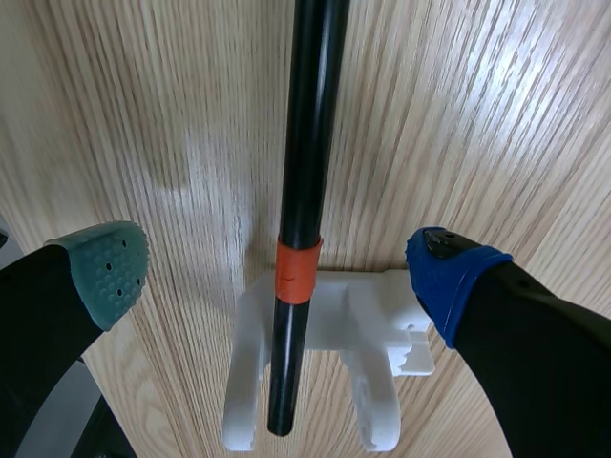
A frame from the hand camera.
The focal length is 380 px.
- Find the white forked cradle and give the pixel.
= column 381, row 319
